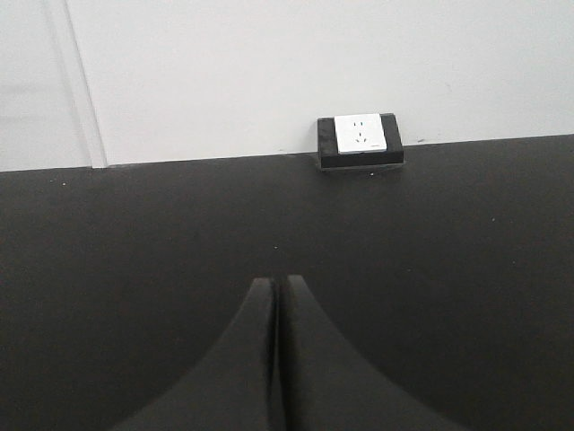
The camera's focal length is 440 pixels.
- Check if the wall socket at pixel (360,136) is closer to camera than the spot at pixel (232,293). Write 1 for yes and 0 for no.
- 0
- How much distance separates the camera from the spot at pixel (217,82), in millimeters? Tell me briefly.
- Along the camera's viewing axis, the spot at pixel (217,82) is 809 millimeters out.
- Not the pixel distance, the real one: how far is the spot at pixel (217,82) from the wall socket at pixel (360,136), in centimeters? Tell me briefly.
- From the spot at pixel (217,82) to the wall socket at pixel (360,136) it is 27.8 centimeters.
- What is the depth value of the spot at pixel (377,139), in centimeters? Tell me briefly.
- From the viewpoint of this photo, the spot at pixel (377,139) is 79.0 centimeters away.
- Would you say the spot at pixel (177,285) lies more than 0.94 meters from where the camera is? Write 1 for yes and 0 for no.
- 0
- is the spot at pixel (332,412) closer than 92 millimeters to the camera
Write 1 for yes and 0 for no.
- 1
